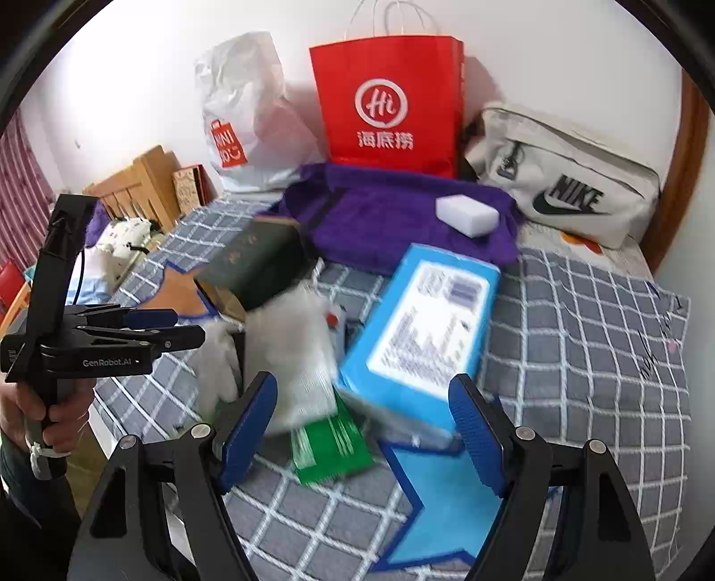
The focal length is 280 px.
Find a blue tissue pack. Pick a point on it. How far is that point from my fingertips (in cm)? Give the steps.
Where the fingertips would meet: at (365, 380), depth ~ 12.9 cm
Blue tissue pack: at (425, 331), depth ~ 19.6 cm
Forward = object depth - fingertip depth = 19.6 - 12.9 = 6.7 cm
Right of the fingertips ~ 4.4 cm
Down from the fingertips ~ -1.6 cm
Total distance = sqrt(forward**2 + right**2 + down**2) = sqrt(6.7**2 + 4.4**2 + (-1.6)**2) = 8.2 cm
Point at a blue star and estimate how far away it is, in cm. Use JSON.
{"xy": [455, 511], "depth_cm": 15.4}
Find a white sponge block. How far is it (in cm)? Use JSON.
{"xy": [470, 216], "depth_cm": 30.4}
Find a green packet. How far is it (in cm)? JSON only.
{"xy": [329, 446], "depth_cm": 17.7}
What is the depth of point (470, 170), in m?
0.42
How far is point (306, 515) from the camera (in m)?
0.17
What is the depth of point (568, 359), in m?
0.21
